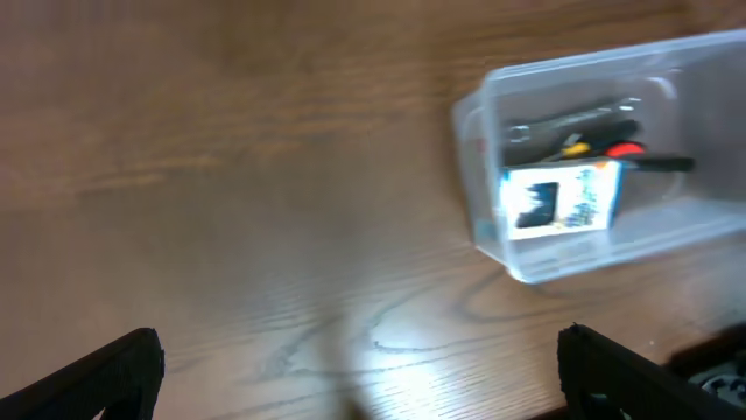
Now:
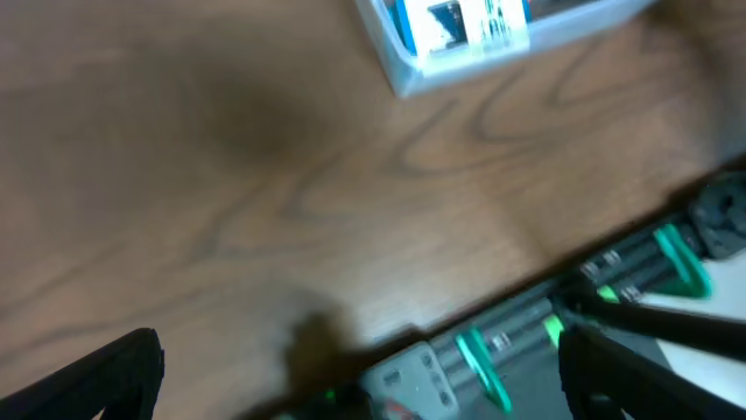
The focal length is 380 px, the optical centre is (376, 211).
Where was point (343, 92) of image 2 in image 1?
[426, 234]
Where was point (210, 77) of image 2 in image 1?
[300, 200]
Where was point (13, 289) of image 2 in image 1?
hidden
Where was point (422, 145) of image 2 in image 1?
[486, 294]
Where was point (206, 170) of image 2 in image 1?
[286, 296]
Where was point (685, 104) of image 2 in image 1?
[709, 281]
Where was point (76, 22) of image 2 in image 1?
[163, 116]
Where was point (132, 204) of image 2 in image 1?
[209, 320]
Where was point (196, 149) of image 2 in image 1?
[278, 273]
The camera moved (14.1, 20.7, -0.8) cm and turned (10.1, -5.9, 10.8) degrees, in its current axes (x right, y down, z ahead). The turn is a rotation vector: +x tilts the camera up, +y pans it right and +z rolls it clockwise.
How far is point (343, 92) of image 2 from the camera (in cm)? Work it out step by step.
In image 1: (426, 234)
Lens distortion: small
Without the rotation = (426, 234) rotated by (-10.1, 5.9, -10.8) degrees = (478, 289)
Parallax in y = 289 - 92 = 197 px
Pixels from centre = 289 - 211 = 78 px
Depth = (focal length * move down - pixels from centre * move ahead) / parallax = (380 * 20.7 - 78 * (-0.8)) / 197 = (7866 - (-62.4)) / 197 = 7928.4 / 197 = 40.2 cm
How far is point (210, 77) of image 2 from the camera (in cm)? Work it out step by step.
In image 1: (300, 200)
Lens distortion: small
Without the rotation = (300, 200) rotated by (-10.1, 5.9, -10.8) degrees = (345, 278)
Parallax in y = 278 - 77 = 201 px
Pixels from centre = 278 - 211 = 67 px
Depth = (focal length * move down - pixels from centre * move ahead) / parallax = (380 * 20.7 - 67 * (-0.8)) / 201 = (7866 - (-53.6)) / 201 = 7919.6 / 201 = 39.4 cm
